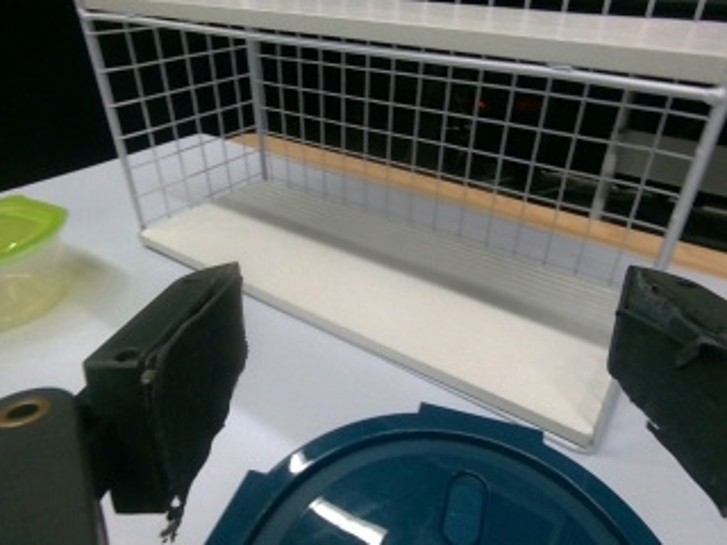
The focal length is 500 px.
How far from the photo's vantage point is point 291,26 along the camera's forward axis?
0.255m

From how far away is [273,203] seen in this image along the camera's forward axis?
1.622ft

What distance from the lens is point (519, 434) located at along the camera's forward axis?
0.190 m

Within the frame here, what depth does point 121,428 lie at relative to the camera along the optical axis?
0.215 ft

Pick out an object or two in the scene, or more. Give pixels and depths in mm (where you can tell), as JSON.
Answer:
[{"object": "white wire rack", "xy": [410, 171]}, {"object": "dark blue lid", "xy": [432, 487], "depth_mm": 171}]

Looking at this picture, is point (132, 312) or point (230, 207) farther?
point (230, 207)

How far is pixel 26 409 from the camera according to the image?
6.2 centimetres

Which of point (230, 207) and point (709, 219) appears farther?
point (709, 219)

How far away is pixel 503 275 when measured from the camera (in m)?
0.384

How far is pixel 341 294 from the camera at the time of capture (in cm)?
36.5

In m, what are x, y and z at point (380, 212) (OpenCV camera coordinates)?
(0.018, -0.062, 0.507)

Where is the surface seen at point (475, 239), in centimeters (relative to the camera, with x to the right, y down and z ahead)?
(10.5, -3.1, 45.9)

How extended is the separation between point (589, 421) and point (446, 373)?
0.082 metres

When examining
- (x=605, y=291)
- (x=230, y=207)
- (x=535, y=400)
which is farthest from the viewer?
(x=230, y=207)

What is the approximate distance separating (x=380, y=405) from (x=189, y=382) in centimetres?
22.9

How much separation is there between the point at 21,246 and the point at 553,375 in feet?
1.137

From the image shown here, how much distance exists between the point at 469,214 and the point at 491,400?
26.3 cm

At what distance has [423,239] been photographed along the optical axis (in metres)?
0.434
